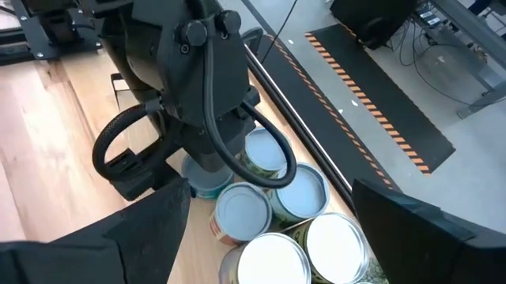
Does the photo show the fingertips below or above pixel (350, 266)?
In the photo, the fingertips are above pixel (350, 266).

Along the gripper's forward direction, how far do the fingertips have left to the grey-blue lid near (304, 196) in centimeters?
14.9 cm from the fingertips.

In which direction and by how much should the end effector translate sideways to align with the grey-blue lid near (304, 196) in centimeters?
I'd say 4.9 cm to the right.

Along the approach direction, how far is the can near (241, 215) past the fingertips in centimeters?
14.4 cm ahead.

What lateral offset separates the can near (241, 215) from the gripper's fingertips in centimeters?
Best guess: 2.1 cm to the left.

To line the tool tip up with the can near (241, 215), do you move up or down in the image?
Move the hand down.

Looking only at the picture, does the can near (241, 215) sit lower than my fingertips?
Yes.

